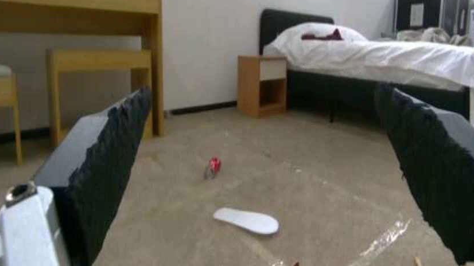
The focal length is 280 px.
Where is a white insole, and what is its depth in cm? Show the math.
Pixel: (258, 223)
Endpoints: (215, 212), (277, 228)
Size in the image = sqrt((277 - 215)^2 + (228 - 212)^2) = 64 px
Physical size ≈ 26.2 cm
Distance = focal length * physical size / size in the image = 280 * 26.2 / 64 = 114.6 cm
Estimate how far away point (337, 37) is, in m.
2.95
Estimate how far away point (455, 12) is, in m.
5.05
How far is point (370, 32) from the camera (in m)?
4.77
